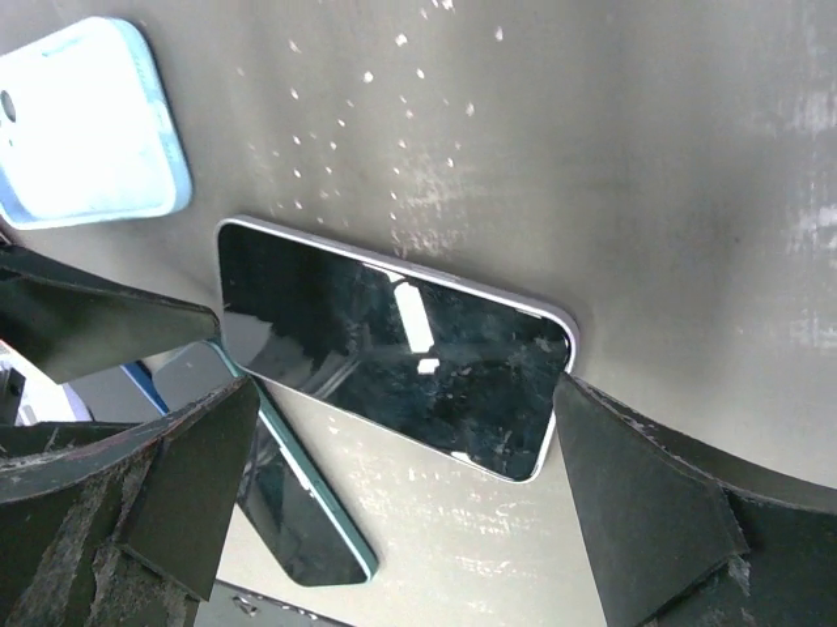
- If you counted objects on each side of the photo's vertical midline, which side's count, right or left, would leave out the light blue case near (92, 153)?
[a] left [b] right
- b
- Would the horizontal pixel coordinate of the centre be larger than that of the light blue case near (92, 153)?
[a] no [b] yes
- b
